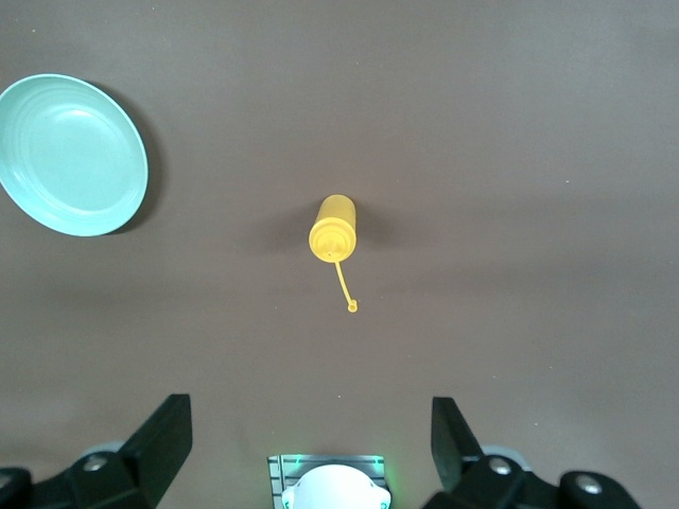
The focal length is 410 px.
How far away does the point at (99, 18) sit from the point where this was shot?
Answer: Approximately 47.7 cm
Between the point at (99, 18) and the point at (445, 315), what's the distance?
Answer: Approximately 57.9 cm
Of the point at (234, 37) and the point at (172, 269), is the latter farther from the camera?
Answer: Yep
distance the point at (662, 139) and the point at (172, 269)
Answer: Approximately 66.4 cm
Quick one: depth of the point at (662, 139)?
Answer: Approximately 50.2 cm
For the log: distance between the point at (234, 37) and the point at (102, 194)?
Answer: Approximately 26.9 cm
What's the depth to the point at (547, 356)?
Answer: Approximately 61.2 cm
Compute the depth of the point at (445, 315) in camera coordinates.
Answer: Approximately 59.4 cm
